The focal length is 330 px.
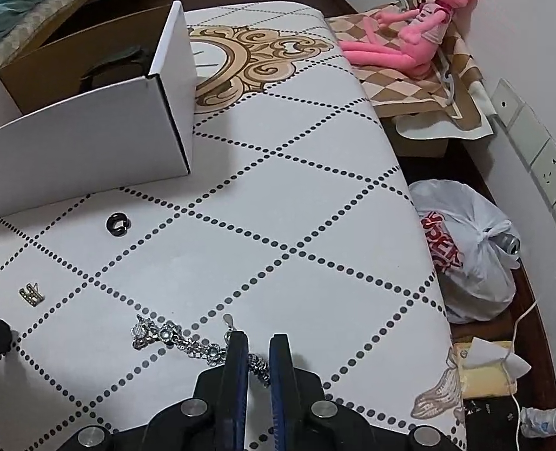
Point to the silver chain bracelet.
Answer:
(173, 342)

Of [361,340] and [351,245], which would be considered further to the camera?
[351,245]

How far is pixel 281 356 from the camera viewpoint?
3.85 inches

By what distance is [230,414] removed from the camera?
6.8 centimetres

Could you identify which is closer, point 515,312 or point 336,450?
point 336,450

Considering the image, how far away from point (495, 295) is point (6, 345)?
63.1 cm

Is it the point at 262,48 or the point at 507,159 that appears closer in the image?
the point at 262,48

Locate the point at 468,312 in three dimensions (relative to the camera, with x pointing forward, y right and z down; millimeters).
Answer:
(517, 347, 148)

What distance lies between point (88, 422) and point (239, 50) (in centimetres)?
29.9

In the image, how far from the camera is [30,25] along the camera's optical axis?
0.60 metres

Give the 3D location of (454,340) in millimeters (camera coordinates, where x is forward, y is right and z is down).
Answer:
(532, 333, 205)

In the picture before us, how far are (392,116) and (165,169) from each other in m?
0.50

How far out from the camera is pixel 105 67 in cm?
18.1

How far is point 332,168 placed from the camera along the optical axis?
0.18 metres

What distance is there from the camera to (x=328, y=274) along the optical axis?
15.0 centimetres

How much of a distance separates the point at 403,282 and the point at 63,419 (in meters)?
0.17

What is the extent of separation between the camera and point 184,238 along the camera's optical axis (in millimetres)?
163

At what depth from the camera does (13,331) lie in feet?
0.44
